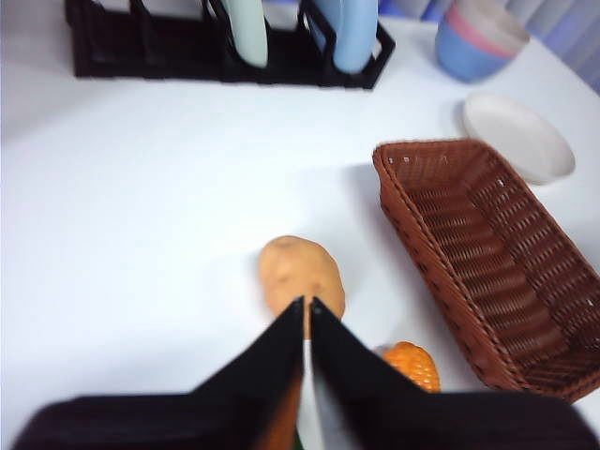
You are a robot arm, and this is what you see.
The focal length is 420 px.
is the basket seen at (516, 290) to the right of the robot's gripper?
Yes.
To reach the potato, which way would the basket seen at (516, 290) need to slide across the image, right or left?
Left.
